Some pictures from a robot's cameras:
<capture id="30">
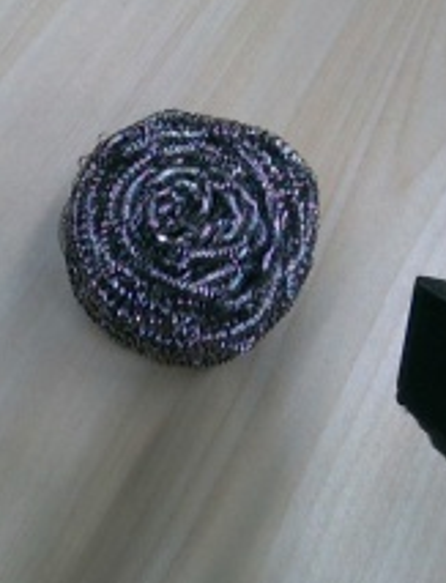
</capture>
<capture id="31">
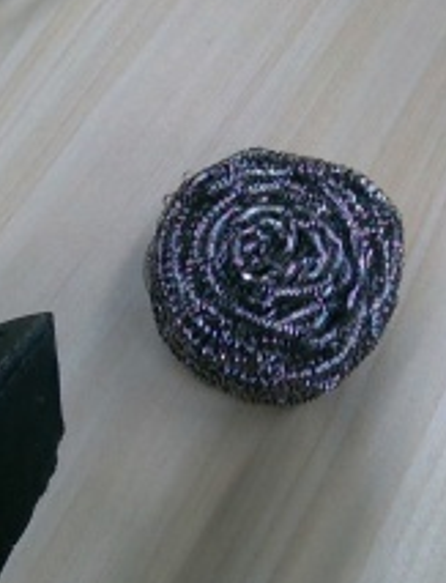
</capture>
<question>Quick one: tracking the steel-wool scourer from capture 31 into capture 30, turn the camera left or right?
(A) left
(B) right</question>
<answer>(A)</answer>
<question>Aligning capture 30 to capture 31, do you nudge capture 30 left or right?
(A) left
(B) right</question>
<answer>(B)</answer>
